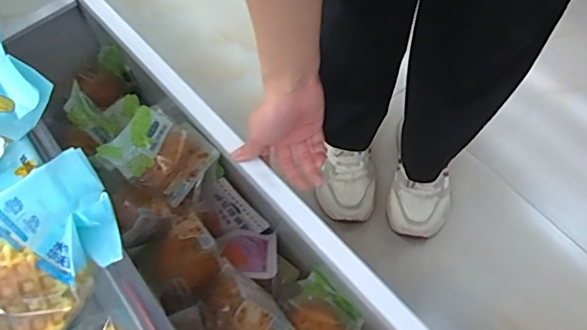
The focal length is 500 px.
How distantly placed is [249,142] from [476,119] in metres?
0.396

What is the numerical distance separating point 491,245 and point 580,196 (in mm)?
185

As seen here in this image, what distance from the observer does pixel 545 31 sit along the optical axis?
66.2 centimetres

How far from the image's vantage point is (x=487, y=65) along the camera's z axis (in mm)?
687

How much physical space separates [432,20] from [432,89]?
102 millimetres

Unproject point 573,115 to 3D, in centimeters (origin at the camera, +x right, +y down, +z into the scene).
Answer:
(54.9, -9.8, 98.5)

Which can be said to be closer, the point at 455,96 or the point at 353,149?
the point at 455,96

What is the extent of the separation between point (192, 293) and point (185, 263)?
34mm

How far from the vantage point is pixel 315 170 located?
0.524 m

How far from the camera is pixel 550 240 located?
921mm

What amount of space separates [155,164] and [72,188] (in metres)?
0.252

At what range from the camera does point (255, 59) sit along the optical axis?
3.325 ft

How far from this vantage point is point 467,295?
921 millimetres

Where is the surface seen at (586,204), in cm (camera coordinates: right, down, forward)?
(54.2, 7.2, 93.4)

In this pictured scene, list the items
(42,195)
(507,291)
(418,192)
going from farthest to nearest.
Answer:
1. (507,291)
2. (418,192)
3. (42,195)

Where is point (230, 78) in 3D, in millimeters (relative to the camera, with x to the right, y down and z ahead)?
(-128, -175, 996)

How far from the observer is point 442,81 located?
2.384ft

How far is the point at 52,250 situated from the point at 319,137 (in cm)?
28.8

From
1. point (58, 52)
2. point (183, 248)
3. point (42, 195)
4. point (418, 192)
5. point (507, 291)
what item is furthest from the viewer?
point (507, 291)

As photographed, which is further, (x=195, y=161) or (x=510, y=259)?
(x=510, y=259)

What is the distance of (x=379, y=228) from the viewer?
0.869 m

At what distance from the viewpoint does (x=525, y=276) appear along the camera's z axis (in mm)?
903

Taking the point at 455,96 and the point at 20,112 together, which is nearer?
the point at 20,112
